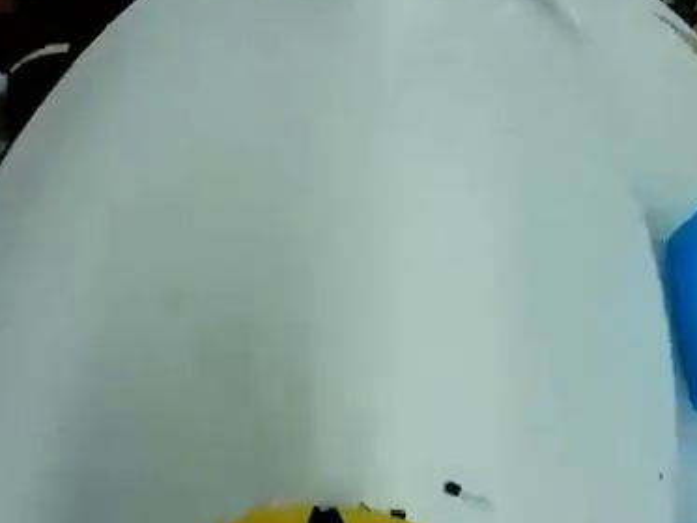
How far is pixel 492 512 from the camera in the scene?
0.115m

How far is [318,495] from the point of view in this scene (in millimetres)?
115

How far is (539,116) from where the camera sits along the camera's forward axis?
0.225 metres

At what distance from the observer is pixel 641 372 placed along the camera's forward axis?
0.147 metres

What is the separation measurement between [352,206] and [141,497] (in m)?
0.145

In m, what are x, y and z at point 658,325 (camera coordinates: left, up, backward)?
(-0.166, -0.026, -0.161)

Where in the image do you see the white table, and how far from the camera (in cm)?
(277,243), 16.0 cm

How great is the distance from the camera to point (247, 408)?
0.127m

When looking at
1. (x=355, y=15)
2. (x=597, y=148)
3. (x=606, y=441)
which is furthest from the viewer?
(x=355, y=15)

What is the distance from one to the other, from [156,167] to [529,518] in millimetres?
227

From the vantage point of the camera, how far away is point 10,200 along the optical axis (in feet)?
0.540

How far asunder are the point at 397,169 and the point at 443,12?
0.213 metres

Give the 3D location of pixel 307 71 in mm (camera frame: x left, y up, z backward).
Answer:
(23, 117, -221)

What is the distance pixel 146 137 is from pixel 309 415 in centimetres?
16.6

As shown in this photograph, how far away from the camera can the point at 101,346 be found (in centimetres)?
13.2

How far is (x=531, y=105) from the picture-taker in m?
0.230

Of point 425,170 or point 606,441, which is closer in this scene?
point 606,441

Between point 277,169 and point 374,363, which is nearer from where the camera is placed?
point 374,363
